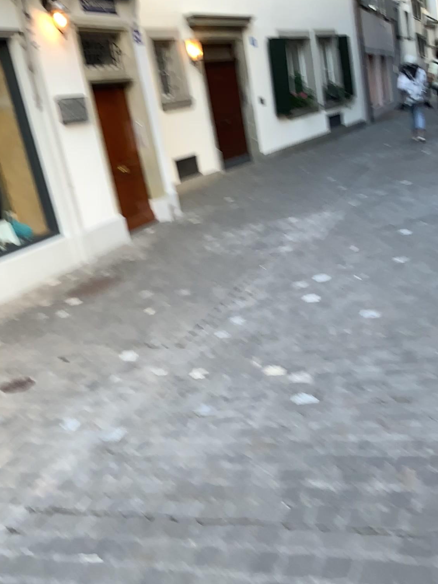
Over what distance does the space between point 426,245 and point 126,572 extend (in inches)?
144

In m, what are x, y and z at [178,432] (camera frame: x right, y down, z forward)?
(-0.18, 0.64, 2.82)

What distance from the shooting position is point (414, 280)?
4.14m

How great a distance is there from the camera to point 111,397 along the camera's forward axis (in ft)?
11.1

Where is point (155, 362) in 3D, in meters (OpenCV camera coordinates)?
(-0.39, 0.43, 3.79)

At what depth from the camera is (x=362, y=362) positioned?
10.2 feet

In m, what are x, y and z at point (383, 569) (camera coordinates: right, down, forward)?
(0.45, 0.77, 1.71)

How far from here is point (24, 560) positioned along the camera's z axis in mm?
2138

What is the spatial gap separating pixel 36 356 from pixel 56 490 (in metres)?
1.91

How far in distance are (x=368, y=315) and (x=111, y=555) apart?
221cm

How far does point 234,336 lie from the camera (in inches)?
155

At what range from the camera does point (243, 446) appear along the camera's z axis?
2551mm

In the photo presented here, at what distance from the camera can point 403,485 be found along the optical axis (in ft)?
6.75

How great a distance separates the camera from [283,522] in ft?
6.60

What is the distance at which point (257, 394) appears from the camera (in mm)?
3022

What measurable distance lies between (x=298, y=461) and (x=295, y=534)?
0.43 meters
